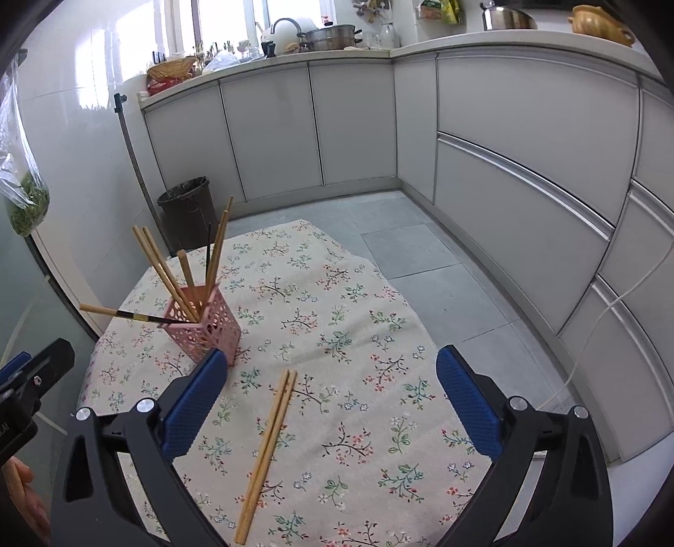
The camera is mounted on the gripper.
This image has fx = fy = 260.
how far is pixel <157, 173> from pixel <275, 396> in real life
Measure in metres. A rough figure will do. 1.25 m.
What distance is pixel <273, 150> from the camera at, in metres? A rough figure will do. 1.11 m.
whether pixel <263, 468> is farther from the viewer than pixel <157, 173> Nope.
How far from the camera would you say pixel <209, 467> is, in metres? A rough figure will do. 0.22 m.
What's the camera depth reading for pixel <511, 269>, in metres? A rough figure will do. 0.64 m.
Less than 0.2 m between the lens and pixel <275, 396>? Nope.
